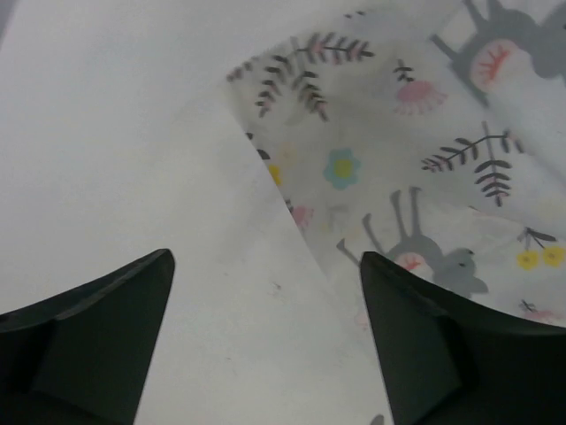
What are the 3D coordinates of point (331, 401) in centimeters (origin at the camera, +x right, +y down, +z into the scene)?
(4.7, 16.6, 31.2)

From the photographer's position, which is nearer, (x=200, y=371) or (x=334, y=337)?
(x=334, y=337)

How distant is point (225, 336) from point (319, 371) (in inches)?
3.49

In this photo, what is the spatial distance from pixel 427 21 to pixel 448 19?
0.037 ft

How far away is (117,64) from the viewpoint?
0.245 metres

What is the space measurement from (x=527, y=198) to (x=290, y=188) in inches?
6.01

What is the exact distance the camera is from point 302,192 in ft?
0.815

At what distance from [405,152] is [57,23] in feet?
0.852

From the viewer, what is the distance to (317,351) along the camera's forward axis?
296 mm

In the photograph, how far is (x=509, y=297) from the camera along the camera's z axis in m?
0.241

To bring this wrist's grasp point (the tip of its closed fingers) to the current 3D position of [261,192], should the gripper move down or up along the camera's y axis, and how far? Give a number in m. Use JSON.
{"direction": "up", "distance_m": 0.036}

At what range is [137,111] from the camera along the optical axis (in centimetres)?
25.4

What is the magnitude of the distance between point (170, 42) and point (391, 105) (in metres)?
0.153

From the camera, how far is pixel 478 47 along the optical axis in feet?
0.638

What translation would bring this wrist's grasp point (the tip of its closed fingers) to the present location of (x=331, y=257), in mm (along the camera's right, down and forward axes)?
(45, 12, 112)

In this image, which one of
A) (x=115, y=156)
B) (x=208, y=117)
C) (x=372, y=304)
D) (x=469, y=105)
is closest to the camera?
(x=372, y=304)

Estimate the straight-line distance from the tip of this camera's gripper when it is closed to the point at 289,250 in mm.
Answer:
118

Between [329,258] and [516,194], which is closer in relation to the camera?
[516,194]

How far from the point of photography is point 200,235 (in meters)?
0.280

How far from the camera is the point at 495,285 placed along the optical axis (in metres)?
0.240

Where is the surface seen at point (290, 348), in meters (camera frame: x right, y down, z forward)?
(0.010, 0.113, 0.300)

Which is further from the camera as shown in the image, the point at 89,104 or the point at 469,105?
the point at 89,104

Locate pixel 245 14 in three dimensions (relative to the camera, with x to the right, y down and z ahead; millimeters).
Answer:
(-21, -128, 216)

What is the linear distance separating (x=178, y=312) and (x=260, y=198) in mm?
139

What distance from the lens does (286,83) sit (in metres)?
0.225

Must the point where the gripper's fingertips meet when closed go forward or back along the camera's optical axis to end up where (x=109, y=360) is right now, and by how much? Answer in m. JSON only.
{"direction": "back", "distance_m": 0.055}

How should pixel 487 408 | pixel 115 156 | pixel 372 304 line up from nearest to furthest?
pixel 487 408 < pixel 372 304 < pixel 115 156
